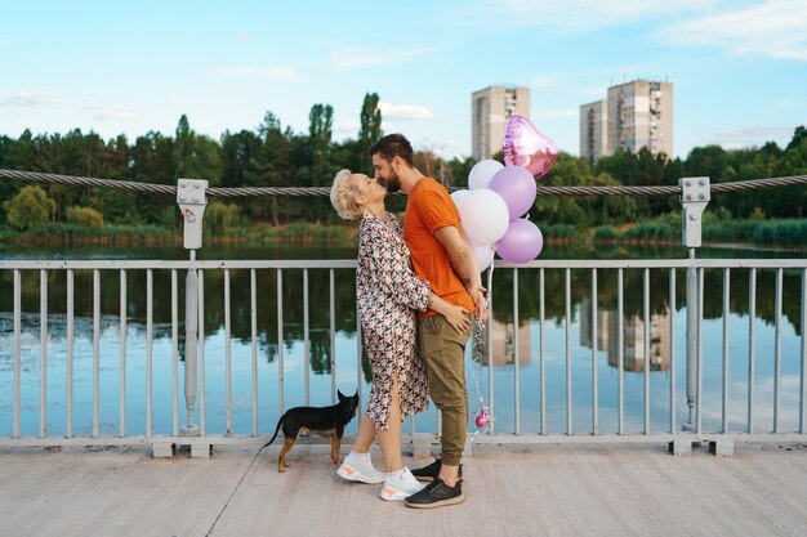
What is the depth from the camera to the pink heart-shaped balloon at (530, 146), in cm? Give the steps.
Opposite edges: (503, 135), (556, 159)
Actual span across the line of sight ≈ 27.5 cm
Span in the image = sqrt((556 - 503)^2 + (159 - 135)^2) = 58 px
Focal length ≈ 810 px
Depth = focal length * actual span / span in the image = 810 * 27.5 / 58 = 384.1 cm
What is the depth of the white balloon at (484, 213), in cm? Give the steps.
Opposite edges: (484, 188), (484, 244)
Actual span across the line of sight ≈ 23.1 cm
Span in the image = 244 - 188 = 56 px
Depth = focal length * actual span / span in the image = 810 * 23.1 / 56 = 334.1 cm
